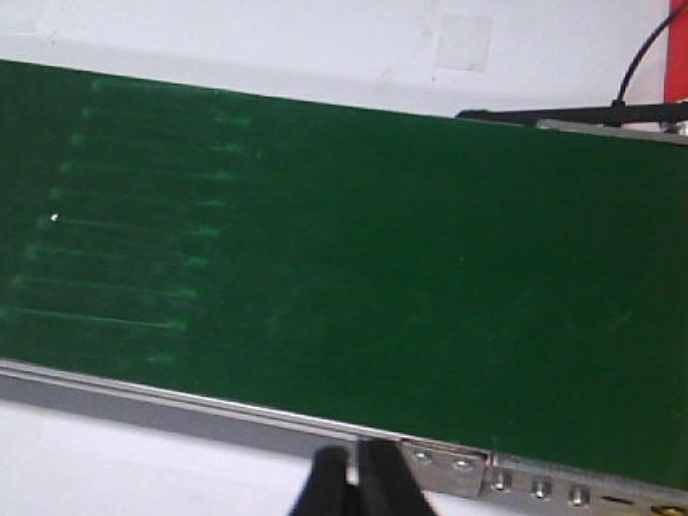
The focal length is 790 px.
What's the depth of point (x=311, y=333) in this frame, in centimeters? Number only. 31.7
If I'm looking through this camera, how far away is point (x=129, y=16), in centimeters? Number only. 50.0
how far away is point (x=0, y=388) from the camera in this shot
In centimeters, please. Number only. 38.9
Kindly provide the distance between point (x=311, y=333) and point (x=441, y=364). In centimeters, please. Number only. 5.3
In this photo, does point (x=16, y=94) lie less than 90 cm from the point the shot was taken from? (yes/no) Yes.
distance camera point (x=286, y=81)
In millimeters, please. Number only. 468
